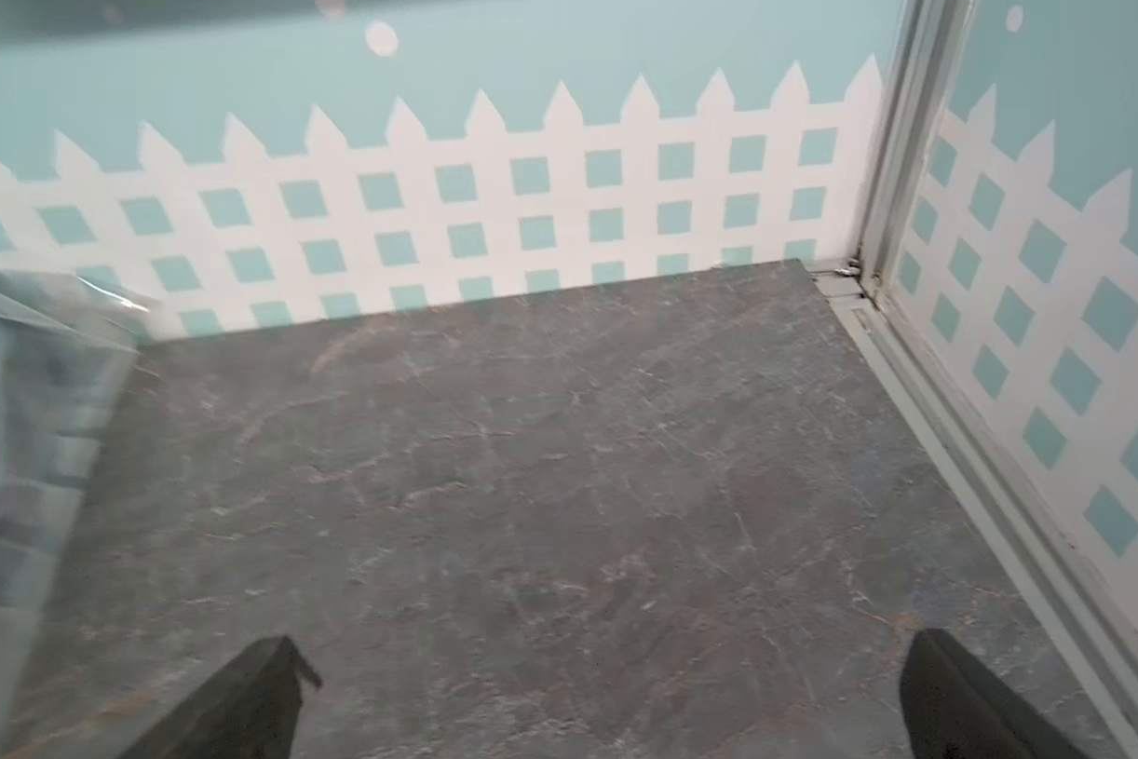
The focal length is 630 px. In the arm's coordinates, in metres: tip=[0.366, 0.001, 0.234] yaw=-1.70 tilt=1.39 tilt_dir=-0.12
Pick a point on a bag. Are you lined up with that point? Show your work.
Bag: pixel (38, 469)
Going straight down, the gripper lands: below the picture
Offset right in the picture ~ -0.345 m
Offset up in the picture ~ 0.199 m
Picture right, in the arm's axes = (cos(yaw), sin(yaw)) = (cos(-1.70), sin(-1.70)) = (-0.129, -0.992)
Picture up, in the arm's axes = (-sin(yaw), cos(yaw)) = (0.992, -0.129)
Move = offset right * picture right + offset up * picture up = -0.345 * (-0.129, -0.992) + 0.199 * (0.992, -0.129) = (0.242, 0.317) m
New position = tip + move = (0.366, 0.001) + (0.242, 0.317) = (0.608, 0.318) m
Distance to move = sqrt(0.242**2 + 0.317**2) = 0.399 m
Lined up (within 0.02 m)? 0.399 >= 0.02, so no
